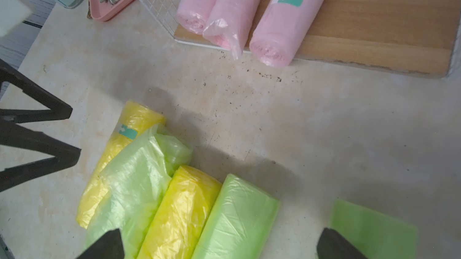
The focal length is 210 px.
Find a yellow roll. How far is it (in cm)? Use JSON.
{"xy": [163, 258], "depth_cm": 17.3}
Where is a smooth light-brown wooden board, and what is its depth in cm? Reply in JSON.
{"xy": [387, 20], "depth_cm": 18.9}
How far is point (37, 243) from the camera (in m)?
0.302
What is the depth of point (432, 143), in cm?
16.0
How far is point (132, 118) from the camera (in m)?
0.232
